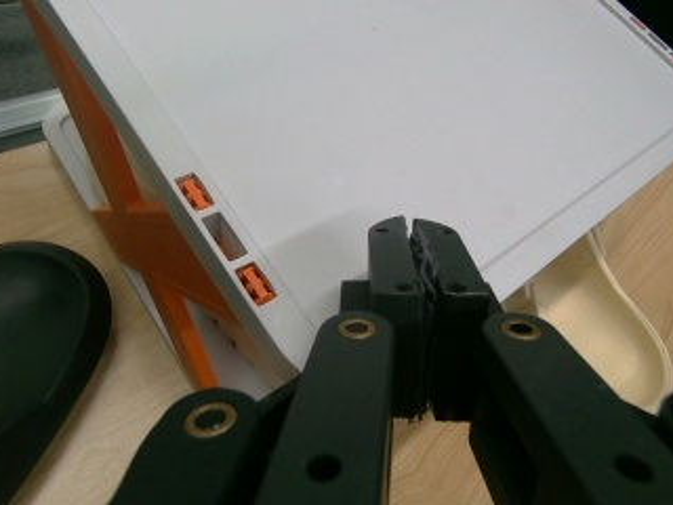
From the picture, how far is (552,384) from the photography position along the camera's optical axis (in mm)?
58

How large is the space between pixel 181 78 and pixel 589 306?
34.1cm

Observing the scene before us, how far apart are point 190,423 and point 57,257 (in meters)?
0.22

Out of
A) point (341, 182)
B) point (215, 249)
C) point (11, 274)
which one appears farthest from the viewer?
point (11, 274)

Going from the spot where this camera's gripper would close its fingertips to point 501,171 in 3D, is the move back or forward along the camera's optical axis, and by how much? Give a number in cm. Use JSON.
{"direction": "forward", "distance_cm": 3.0}

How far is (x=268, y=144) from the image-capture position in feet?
0.40

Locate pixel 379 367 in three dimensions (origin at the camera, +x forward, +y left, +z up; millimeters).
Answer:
(63, -6, -16)

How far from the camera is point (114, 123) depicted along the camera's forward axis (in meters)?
0.12

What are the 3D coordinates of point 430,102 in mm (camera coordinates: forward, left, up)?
(148, -31, 49)

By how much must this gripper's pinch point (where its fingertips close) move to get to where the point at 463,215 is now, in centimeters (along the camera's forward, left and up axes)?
(1.7, -1.9, 1.2)

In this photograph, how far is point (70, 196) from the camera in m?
0.29

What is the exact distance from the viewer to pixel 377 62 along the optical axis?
5.91 inches

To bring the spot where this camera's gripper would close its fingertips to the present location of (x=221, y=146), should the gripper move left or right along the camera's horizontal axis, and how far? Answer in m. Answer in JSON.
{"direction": "left", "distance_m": 0.045}

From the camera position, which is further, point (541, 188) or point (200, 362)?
point (200, 362)

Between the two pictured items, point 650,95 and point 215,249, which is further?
point 650,95

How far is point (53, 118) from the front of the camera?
0.29m

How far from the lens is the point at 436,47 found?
6.42 inches

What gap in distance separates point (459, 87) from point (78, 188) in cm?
22.8

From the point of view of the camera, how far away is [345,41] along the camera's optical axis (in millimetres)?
151

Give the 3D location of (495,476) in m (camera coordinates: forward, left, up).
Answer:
(0.072, -0.026, -0.036)

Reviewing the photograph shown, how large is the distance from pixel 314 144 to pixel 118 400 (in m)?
0.19

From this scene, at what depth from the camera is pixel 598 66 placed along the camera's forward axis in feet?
0.62

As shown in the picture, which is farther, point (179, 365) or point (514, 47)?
point (179, 365)

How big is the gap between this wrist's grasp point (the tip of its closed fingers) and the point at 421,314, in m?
0.03

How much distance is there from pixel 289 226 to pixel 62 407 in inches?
6.63

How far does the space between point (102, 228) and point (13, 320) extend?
6.1 centimetres

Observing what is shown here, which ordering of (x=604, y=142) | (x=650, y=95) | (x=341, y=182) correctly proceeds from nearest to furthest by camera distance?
(x=341, y=182)
(x=604, y=142)
(x=650, y=95)
